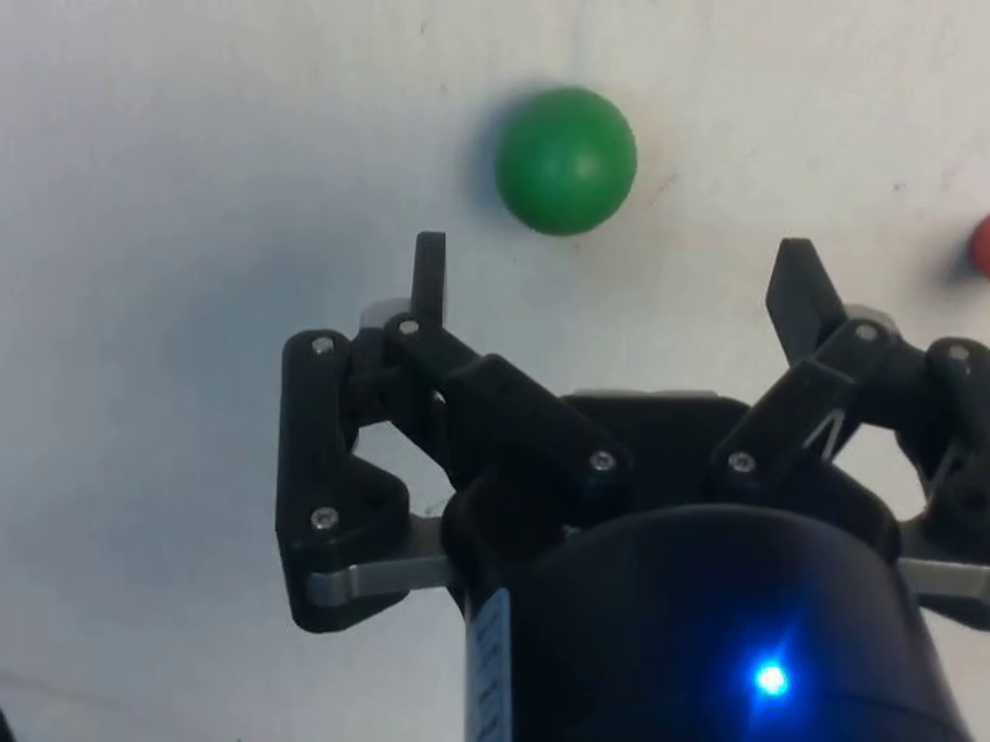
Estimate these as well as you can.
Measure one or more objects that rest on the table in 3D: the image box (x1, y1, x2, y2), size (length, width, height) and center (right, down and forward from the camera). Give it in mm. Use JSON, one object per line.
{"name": "green ball", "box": [497, 87, 636, 235], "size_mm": [39, 38, 40], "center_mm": [21, -69, 291]}

